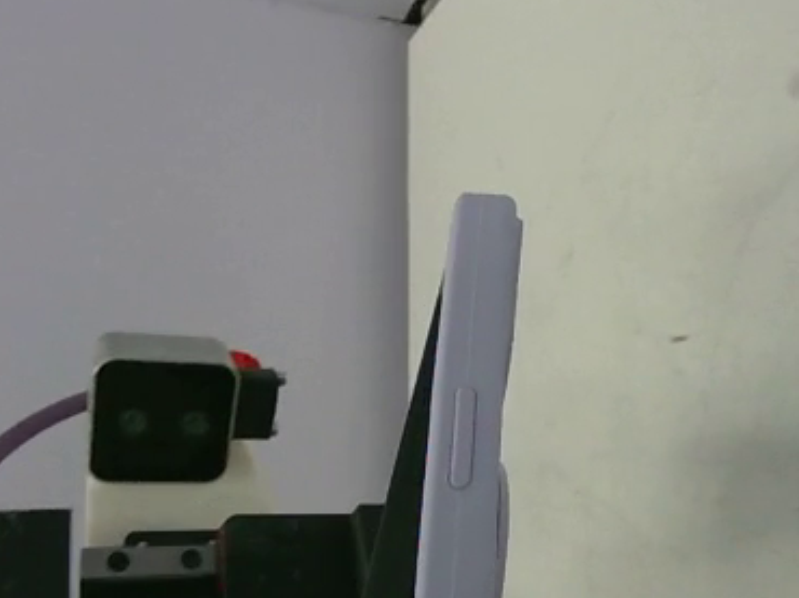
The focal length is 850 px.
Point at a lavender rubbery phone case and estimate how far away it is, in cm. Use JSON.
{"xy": [463, 549], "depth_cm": 10.2}
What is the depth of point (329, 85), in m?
0.772
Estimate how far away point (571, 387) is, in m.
0.495
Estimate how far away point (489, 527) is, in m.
0.102
